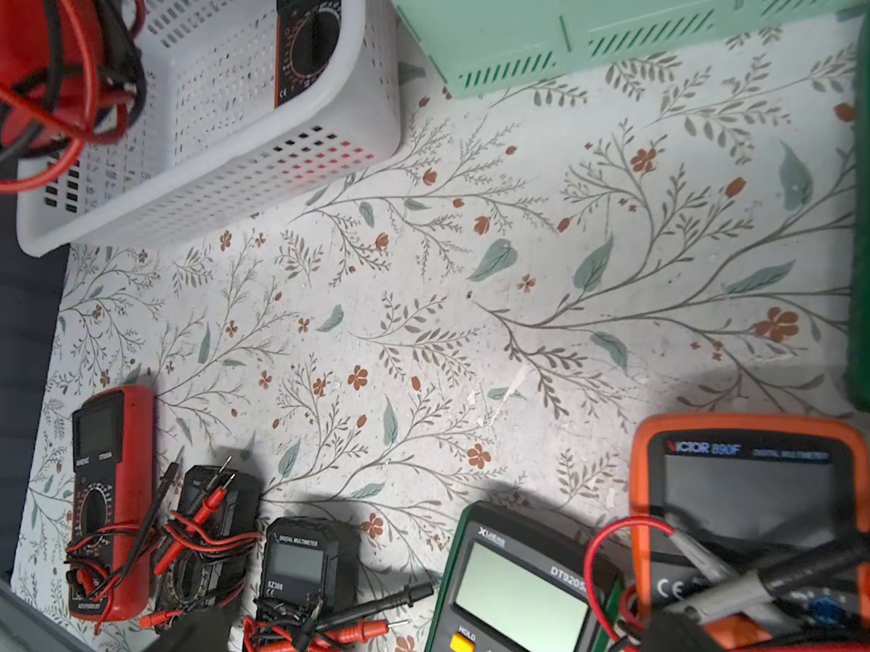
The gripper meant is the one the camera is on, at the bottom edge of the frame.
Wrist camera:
**Question:** Fingertips to the white perforated plastic basket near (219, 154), what's the distance?
A: 158 millimetres
B: 278 millimetres
C: 490 millimetres
D: 90 millimetres
**Answer:** B: 278 millimetres

**Question:** How far should the hand move laterally to line up with the green-cased multimeter near (514, 640)?
A: 38 millimetres left
B: 38 millimetres right
**Answer:** B: 38 millimetres right

**Question:** Robot self-check: advance 50 millimetres in gripper direction; still short of the green-cased multimeter near (514, 640)?
A: No
B: Yes
**Answer:** B: Yes

**Question:** My camera shows the green-cased multimeter near (514, 640); should I move up or down in this frame to point straight at it?
A: up
B: down
**Answer:** B: down

